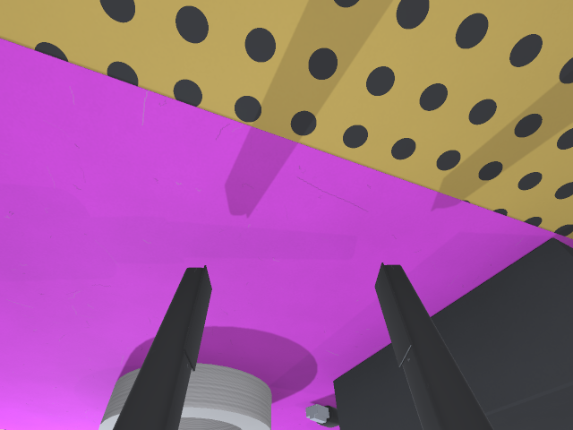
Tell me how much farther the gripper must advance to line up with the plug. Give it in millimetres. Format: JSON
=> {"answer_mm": 8}
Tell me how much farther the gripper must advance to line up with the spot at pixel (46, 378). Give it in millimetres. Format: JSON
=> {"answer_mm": 14}
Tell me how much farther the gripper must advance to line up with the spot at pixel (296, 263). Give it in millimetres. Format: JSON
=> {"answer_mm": 13}
